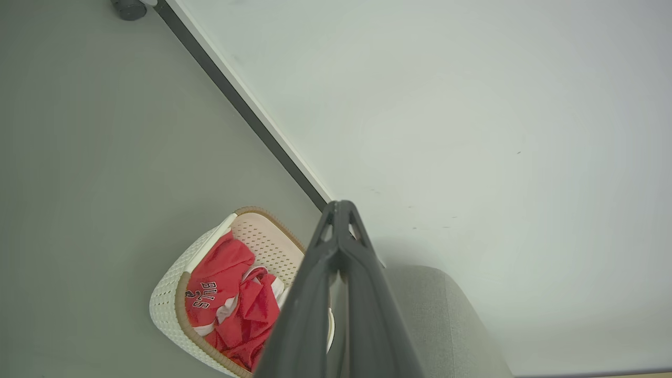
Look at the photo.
Give a pixel on the basket, and its distance along the optical axis in centimetres.
x=167, y=298, 35 centimeters
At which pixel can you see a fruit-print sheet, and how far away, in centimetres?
No fruit-print sheet in view, so I can't say.
